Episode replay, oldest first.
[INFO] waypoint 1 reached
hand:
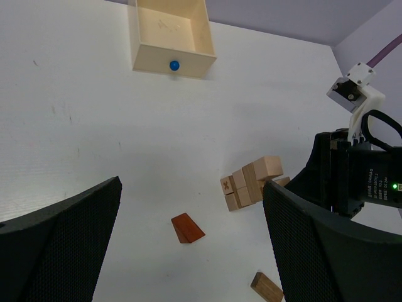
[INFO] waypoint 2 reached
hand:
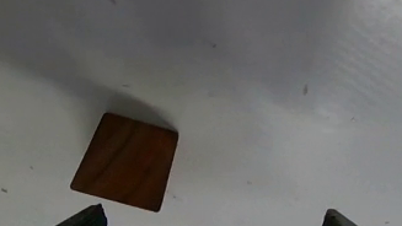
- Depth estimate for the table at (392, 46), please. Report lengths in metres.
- 0.158m.
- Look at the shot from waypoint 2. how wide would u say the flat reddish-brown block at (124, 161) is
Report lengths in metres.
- 0.030m.
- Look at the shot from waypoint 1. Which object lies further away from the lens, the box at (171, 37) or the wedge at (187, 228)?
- The box.
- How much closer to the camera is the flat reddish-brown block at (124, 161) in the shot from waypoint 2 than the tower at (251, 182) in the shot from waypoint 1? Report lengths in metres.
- 0.224m.
